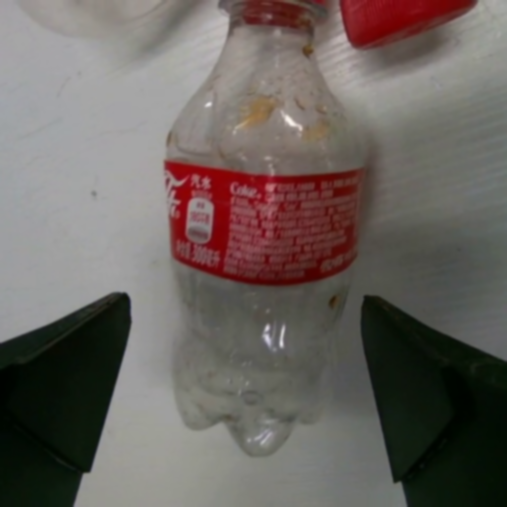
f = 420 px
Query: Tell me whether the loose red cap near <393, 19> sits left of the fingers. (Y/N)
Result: N.
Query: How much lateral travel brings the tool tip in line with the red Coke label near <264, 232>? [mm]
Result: 7 mm to the right.
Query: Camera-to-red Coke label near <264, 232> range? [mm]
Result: Approximately 112 mm.
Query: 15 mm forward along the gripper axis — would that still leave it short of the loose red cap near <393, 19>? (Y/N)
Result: Y.
